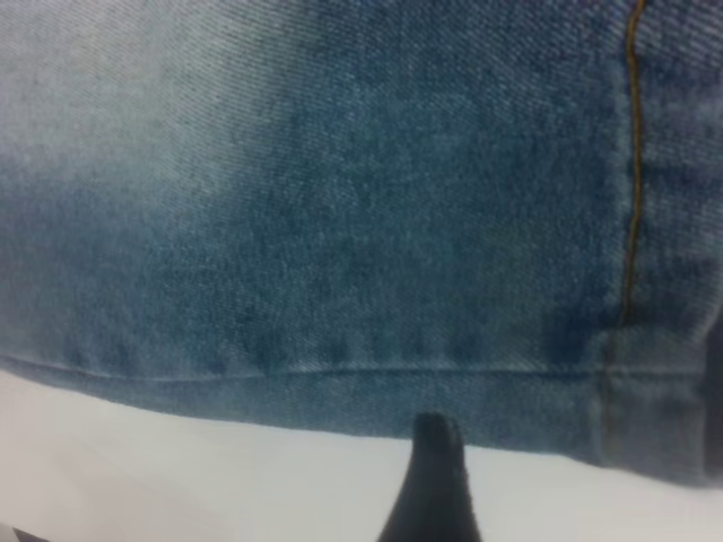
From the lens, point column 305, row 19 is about 0.132 metres away.
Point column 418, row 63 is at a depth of 0.128 metres.
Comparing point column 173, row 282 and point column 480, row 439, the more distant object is point column 173, row 282.
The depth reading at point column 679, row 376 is 0.125 metres.
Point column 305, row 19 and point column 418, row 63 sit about 0.024 metres from each other.
